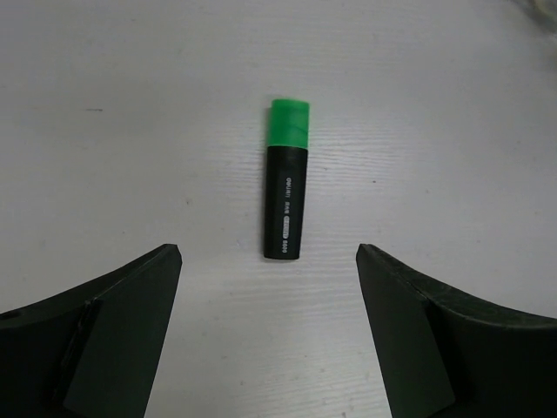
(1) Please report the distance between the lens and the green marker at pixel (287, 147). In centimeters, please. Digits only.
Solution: 21.9
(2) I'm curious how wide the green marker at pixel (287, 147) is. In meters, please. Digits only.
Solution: 0.026
